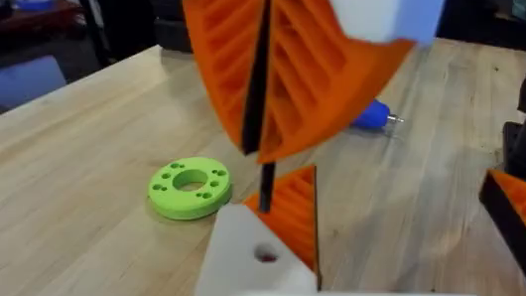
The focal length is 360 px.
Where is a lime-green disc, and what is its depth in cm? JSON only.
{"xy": [191, 185], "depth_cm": 42.2}
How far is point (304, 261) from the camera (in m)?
0.112
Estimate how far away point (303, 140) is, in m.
0.129
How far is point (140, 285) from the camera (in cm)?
31.8
